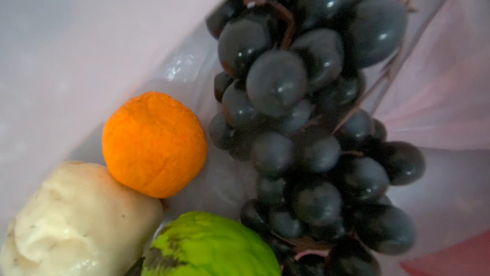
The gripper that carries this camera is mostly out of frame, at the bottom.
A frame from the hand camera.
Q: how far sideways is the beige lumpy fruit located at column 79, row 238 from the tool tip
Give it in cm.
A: left 5.9 cm
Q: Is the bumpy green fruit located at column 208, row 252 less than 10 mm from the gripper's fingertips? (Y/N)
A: N
